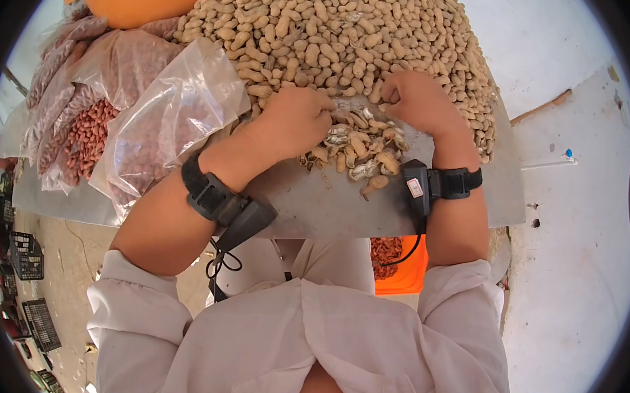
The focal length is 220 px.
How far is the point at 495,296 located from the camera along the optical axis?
177 millimetres

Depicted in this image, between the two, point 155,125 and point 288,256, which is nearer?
point 155,125

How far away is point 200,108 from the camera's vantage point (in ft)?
0.58

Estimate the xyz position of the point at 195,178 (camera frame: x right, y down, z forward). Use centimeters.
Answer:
(-10.7, -1.6, 17.5)

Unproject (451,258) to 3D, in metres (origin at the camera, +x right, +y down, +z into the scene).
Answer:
(0.180, 0.082, 0.239)

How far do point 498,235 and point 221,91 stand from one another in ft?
6.56

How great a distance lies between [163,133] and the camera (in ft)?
0.62

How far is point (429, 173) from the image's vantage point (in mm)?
244

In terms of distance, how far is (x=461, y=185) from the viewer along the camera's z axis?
0.21 metres

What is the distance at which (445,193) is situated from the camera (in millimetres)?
228

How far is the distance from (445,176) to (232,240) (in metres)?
0.25

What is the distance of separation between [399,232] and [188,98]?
0.30 meters

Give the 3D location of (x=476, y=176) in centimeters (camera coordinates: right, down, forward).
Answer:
(19.6, -2.5, 21.2)

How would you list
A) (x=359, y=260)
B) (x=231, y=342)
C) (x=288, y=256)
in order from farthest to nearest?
(x=288, y=256)
(x=359, y=260)
(x=231, y=342)

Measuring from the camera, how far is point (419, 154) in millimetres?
301

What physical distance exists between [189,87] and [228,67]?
92mm

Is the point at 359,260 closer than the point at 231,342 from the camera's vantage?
No

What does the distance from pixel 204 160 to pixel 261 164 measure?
54mm

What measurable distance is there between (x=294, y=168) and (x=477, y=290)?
0.28 m

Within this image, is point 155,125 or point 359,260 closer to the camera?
point 155,125

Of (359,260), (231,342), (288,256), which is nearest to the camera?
(231,342)

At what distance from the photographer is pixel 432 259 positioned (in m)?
0.28

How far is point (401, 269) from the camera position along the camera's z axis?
101.2cm
